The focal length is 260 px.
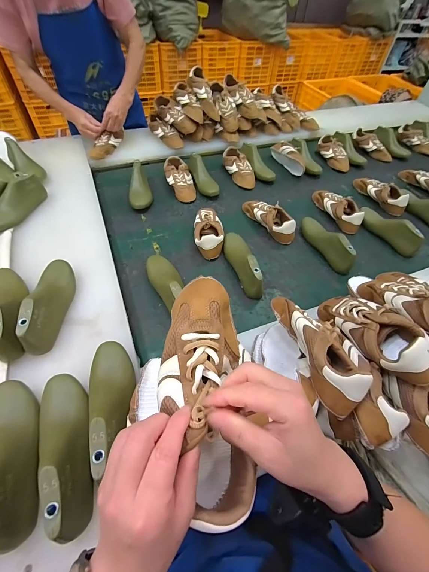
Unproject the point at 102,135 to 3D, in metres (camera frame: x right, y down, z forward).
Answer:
(-0.435, -0.581, 1.015)

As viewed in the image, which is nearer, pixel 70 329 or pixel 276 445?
pixel 276 445

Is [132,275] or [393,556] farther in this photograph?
[132,275]

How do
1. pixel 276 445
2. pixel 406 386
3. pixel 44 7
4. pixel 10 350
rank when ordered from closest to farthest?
pixel 276 445 < pixel 406 386 < pixel 10 350 < pixel 44 7

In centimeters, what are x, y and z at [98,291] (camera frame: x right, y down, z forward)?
(-27.2, 1.3, 61.6)

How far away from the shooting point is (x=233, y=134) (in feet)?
3.691

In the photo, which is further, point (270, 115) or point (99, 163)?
point (270, 115)

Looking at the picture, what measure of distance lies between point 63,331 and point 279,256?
595 mm

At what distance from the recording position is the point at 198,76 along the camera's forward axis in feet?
3.501

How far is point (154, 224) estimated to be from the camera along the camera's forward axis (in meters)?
0.855

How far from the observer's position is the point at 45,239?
0.714 metres

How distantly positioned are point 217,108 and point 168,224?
0.599m

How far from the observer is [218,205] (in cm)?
92.0

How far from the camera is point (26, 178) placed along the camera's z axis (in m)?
0.757

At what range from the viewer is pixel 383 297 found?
1.536 ft

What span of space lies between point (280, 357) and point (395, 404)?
0.191 m

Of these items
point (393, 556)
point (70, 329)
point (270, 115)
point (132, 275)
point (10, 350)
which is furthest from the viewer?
point (270, 115)

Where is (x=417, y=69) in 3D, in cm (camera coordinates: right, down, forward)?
(152.0, -162.4, 196.7)

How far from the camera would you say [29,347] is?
0.493 metres

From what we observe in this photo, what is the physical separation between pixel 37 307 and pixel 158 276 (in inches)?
10.99

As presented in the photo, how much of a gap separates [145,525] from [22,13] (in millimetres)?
1358

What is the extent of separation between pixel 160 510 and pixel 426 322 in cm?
43.4

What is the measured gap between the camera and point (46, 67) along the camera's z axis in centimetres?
103.9
